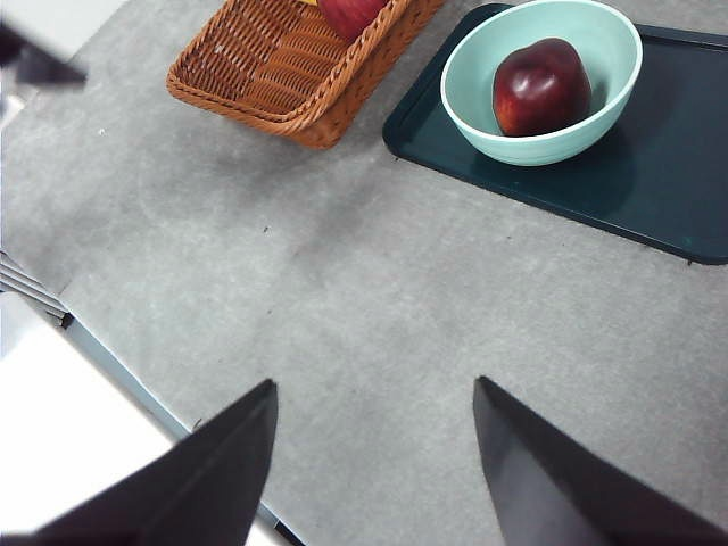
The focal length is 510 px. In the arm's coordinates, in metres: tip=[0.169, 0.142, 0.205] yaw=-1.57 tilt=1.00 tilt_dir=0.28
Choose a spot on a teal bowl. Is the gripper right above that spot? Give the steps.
Teal bowl: at (600, 33)
Spot straight below the gripper: (511, 506)
Offset right in the image ≈ 0.103 m
Offset up in the image ≈ 0.267 m
Image right, in the arm's axes = (cos(yaw), sin(yaw)) = (cos(-1.57), sin(-1.57)) = (0.001, -1.000)
Image up, in the arm's axes = (-sin(yaw), cos(yaw)) = (1.000, 0.001)
Move = offset right · image right + offset up · image up = 0.103 · (0.001, -1.000) + 0.267 · (1.000, 0.001) = (0.267, -0.103) m
Target = tip + move = (0.169, 0.142) + (0.267, -0.103) = (0.436, 0.039) m
Length of the move = √(0.267² + (-0.103)²) = 0.286 m
Lined up (within 0.02 m)? 0.286 ≥ 0.02, so no
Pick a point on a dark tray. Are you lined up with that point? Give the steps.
Dark tray: at (648, 184)
Spot straight below the gripper: (511, 506)
Offset right in the image ≈ 0.110 m
Offset up in the image ≈ 0.177 m
Image right, in the arm's axes = (cos(yaw), sin(yaw)) = (cos(-1.57), sin(-1.57)) = (0.001, -1.000)
Image up, in the arm's axes = (-sin(yaw), cos(yaw)) = (1.000, 0.001)
Move = offset right · image right + offset up · image up = 0.110 · (0.001, -1.000) + 0.177 · (1.000, 0.001) = (0.177, -0.110) m
Target = tip + move = (0.169, 0.142) + (0.177, -0.110) = (0.346, 0.032) m
Length of the move = √(0.177² + (-0.110)²) = 0.208 m
Lined up (within 0.02 m)? 0.208 ≥ 0.02, so no
